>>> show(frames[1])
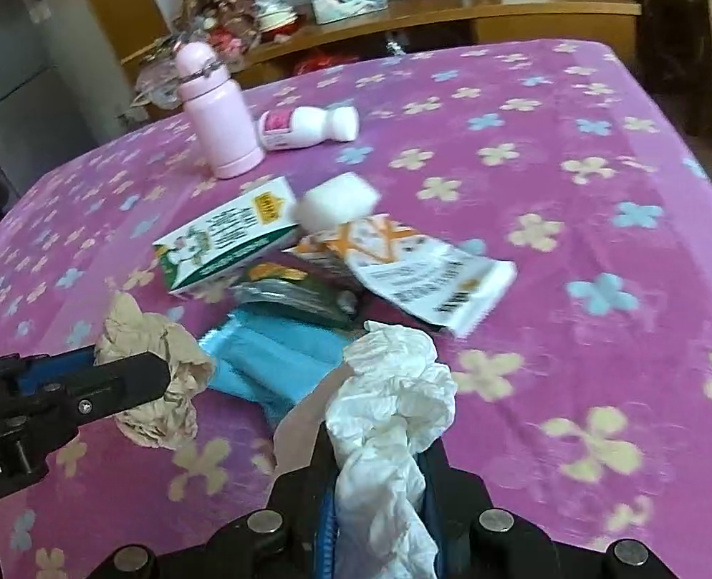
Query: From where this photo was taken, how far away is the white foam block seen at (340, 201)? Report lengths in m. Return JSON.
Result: {"result_m": 0.311}
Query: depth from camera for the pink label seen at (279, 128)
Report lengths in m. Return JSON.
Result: {"result_m": 0.475}
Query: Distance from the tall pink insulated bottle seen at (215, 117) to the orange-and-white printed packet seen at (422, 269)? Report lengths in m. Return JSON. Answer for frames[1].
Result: {"result_m": 0.316}
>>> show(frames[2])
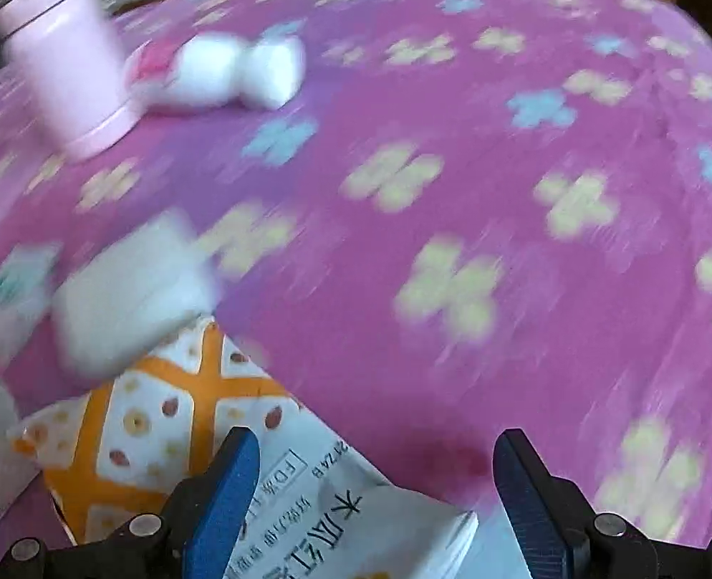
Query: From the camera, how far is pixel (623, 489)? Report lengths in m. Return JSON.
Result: {"result_m": 0.108}
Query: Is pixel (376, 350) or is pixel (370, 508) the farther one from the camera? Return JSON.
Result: {"result": "pixel (376, 350)"}
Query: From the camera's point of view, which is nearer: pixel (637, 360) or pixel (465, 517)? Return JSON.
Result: {"result": "pixel (465, 517)"}
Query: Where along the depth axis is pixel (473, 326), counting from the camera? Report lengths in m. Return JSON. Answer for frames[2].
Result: {"result_m": 0.148}
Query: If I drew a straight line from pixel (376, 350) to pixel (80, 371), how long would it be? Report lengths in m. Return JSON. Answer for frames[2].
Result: {"result_m": 0.108}
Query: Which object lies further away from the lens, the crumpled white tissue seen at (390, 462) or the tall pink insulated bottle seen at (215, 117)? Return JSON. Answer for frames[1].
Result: {"result": "tall pink insulated bottle"}
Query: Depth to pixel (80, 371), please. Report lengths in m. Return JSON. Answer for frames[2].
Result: {"result_m": 0.136}
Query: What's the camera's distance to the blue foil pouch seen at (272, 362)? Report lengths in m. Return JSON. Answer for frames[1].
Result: {"result_m": 0.241}
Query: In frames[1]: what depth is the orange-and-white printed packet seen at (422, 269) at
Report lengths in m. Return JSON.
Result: {"result_m": 0.284}
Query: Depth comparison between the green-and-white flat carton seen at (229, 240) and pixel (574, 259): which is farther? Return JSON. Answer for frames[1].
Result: {"result": "green-and-white flat carton seen at (229, 240)"}
